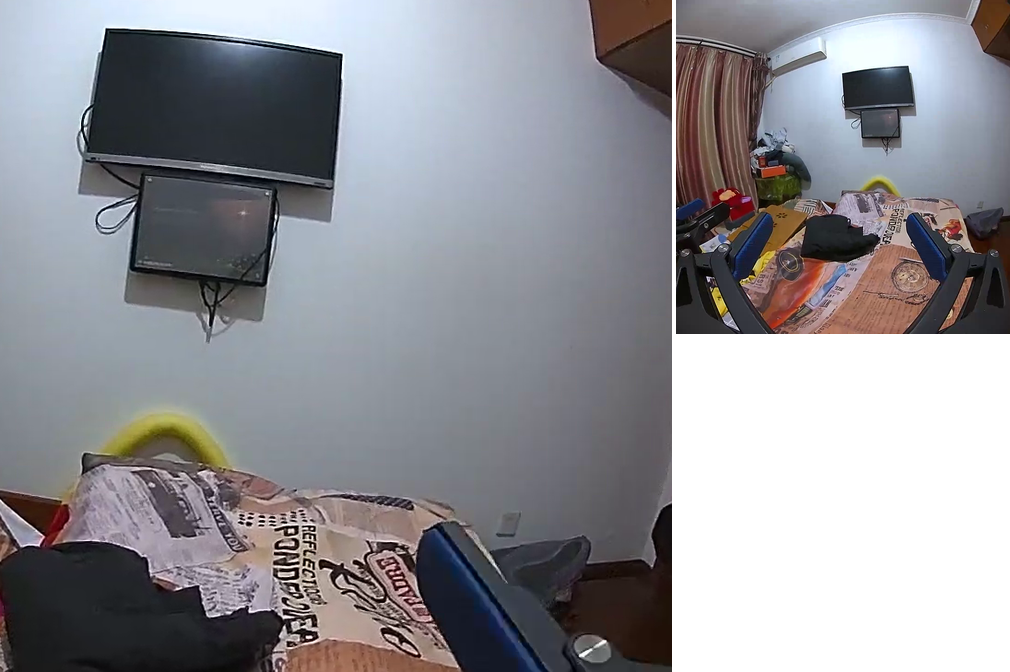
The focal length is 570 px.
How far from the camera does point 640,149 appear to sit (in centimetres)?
201.7

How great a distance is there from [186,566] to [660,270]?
7.064 feet

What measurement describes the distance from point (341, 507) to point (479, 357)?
104.0cm

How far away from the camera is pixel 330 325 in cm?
175.1

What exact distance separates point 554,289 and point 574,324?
0.15m

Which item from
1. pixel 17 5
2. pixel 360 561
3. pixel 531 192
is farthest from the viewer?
pixel 531 192

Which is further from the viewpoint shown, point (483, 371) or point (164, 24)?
point (483, 371)

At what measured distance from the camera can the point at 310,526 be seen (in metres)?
0.92

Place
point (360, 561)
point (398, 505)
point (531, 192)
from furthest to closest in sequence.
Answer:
point (531, 192) > point (398, 505) > point (360, 561)

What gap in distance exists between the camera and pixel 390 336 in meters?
1.80

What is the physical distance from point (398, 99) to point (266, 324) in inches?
33.70

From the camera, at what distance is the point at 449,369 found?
1.86 m

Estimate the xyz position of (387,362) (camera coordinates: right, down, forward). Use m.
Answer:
(0.167, 0.083, 1.808)

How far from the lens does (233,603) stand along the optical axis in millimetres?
709

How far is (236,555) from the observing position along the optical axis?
2.732 ft

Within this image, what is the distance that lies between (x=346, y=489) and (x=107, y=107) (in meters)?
1.41

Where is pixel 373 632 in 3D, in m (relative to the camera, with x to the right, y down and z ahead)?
(0.067, 0.371, 0.656)

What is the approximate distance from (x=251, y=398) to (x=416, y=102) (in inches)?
43.53

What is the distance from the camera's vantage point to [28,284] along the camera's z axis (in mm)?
1520

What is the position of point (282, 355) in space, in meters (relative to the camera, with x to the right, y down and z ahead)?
(-0.163, 0.059, 1.725)

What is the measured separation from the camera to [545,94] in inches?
74.22

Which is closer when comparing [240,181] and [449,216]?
[240,181]

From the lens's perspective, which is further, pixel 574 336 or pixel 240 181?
pixel 574 336
